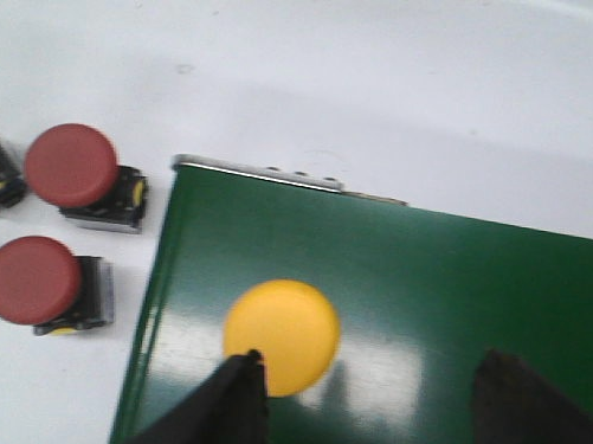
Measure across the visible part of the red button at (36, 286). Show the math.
Actual size ≈ 3.6 cm
Edges: (36, 237), (36, 323)
Size in the image = 323 - 237 = 86 px
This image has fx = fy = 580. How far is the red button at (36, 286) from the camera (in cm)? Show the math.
Distance = focal length × actual size / size in the image = 580 × 3.6 / 86 = 24.3 cm
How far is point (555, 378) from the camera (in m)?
0.277
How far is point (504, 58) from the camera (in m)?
0.378
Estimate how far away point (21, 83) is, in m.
0.329
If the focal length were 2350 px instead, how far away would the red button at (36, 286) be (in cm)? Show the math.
Distance = focal length × actual size / size in the image = 2350 × 3.6 / 86 = 98.4 cm
